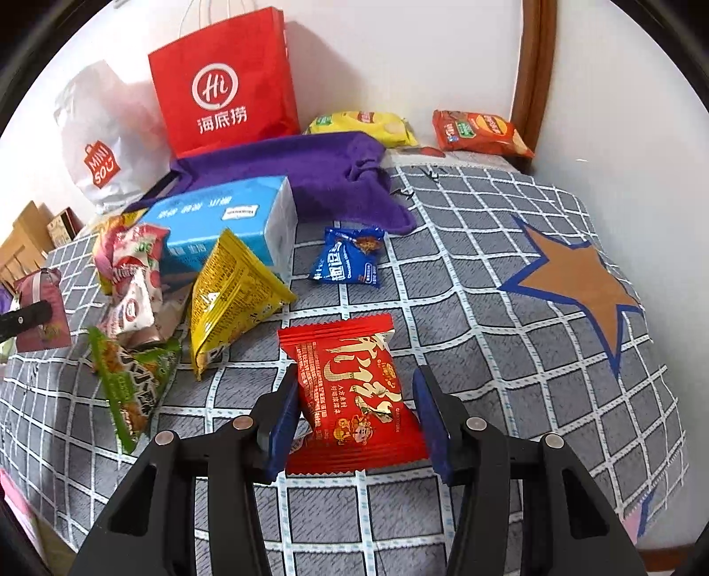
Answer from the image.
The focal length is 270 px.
Ranking pixel (240, 496) and pixel (259, 132) by depth, the farther comes out as pixel (259, 132).
The estimated depth of pixel (438, 223) from the camera is 244 mm.
Of the two, pixel (146, 370) and pixel (223, 367), the one nearest the camera is pixel (146, 370).
Pixel (500, 300) sits 186 mm from the camera.
From the look of it, pixel (542, 307) is 178 mm from the camera.
